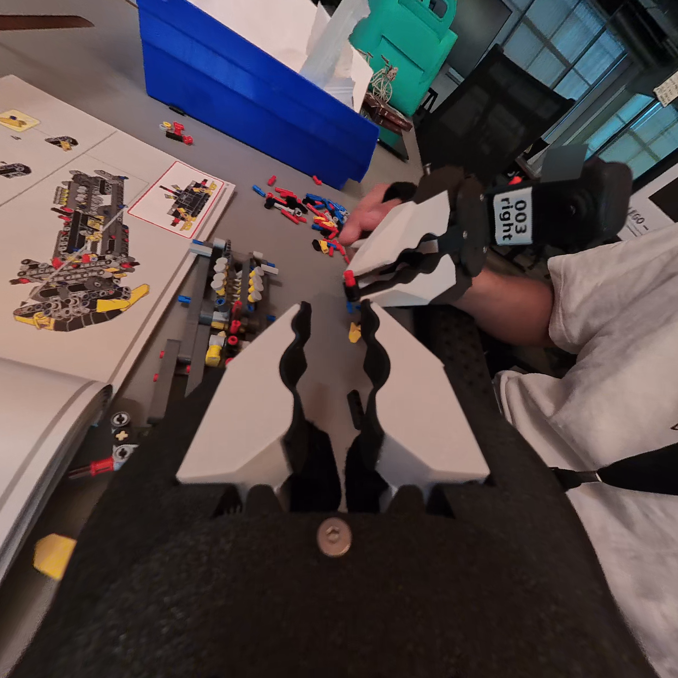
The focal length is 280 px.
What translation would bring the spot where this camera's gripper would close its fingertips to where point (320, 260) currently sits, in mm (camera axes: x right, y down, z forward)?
(-22, -75, 172)

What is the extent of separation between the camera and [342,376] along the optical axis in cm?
24.8

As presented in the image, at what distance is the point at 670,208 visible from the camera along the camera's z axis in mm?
535

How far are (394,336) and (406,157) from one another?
2.589ft

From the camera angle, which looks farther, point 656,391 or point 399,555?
point 656,391

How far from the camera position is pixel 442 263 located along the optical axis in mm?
194

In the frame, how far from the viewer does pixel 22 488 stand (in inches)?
4.09

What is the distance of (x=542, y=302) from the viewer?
38.5cm

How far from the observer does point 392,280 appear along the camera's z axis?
6.43 inches

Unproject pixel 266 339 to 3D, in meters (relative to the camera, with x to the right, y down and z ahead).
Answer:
(-0.027, 0.000, 0.107)

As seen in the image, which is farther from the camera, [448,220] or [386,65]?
[386,65]

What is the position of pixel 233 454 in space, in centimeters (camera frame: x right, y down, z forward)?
(-2.5, 2.7, 6.7)

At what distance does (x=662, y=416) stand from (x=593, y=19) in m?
7.866

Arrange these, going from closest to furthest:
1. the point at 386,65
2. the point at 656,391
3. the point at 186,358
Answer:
the point at 186,358, the point at 656,391, the point at 386,65

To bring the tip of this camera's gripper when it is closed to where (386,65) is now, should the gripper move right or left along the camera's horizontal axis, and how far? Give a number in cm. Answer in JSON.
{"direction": "right", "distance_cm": 15.9}

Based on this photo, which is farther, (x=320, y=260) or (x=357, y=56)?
(x=357, y=56)

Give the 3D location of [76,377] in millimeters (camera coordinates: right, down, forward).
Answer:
(-127, 19, 138)

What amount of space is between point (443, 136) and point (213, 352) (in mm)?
1377

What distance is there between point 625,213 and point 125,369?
0.314m

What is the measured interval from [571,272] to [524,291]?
0.183 ft

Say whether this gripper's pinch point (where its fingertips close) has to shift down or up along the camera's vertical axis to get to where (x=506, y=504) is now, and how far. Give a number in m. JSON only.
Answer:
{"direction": "down", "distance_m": 0.048}

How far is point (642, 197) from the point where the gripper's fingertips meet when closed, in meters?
0.782

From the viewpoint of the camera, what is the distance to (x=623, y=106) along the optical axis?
4.921 metres

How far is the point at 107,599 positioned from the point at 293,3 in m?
0.632

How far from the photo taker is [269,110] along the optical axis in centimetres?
35.4

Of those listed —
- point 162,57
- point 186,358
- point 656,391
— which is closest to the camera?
point 186,358

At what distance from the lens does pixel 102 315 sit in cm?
17.6
